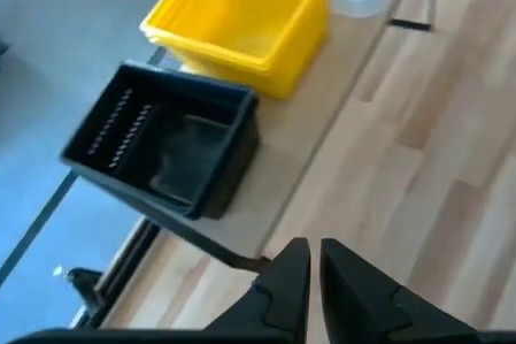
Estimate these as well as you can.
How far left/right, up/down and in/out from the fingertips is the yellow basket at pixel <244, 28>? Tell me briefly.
Looks like 5.7 centimeters to the left, 8.5 centimeters up and 33.6 centimeters forward.

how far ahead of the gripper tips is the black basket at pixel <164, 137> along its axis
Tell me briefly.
29.4 centimeters.

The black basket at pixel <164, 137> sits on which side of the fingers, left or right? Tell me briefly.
It's left for the black basket at pixel <164, 137>.

